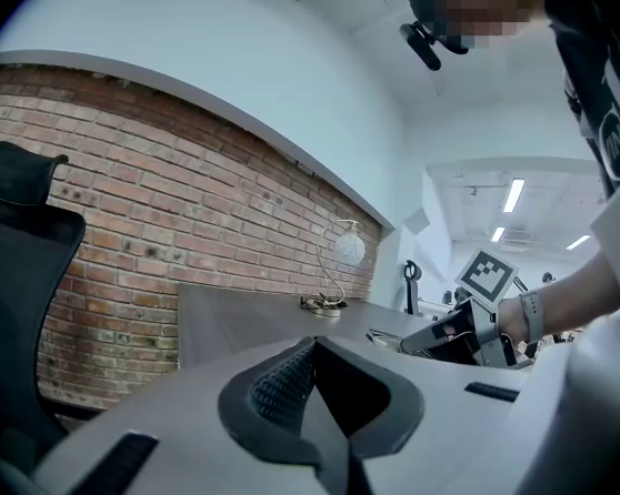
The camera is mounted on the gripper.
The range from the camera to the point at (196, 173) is 55 cm.
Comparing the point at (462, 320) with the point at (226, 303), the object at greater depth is the point at (226, 303).
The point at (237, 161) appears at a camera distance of 65 cm.
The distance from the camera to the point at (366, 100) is 106 cm.
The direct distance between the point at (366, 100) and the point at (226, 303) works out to 164 cm.
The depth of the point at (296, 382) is 8 cm.
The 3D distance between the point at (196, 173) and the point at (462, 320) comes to 84 cm.
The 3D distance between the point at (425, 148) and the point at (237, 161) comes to 182 cm.
